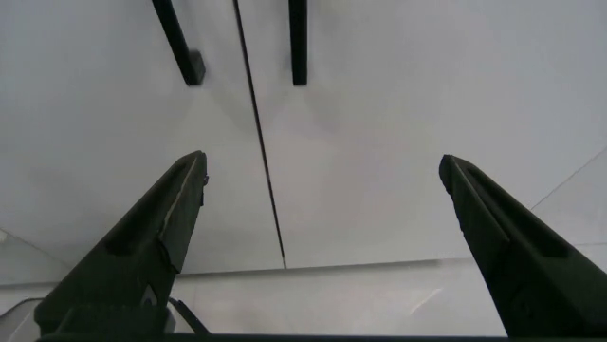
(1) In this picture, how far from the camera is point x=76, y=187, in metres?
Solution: About 0.374 m.
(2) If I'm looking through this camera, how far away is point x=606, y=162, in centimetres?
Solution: About 37.8 cm.
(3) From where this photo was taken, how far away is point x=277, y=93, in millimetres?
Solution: About 273 mm.
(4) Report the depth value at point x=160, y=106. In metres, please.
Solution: About 0.282 m.
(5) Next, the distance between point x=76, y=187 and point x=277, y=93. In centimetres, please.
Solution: About 28.4 cm.
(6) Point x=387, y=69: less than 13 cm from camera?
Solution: No.
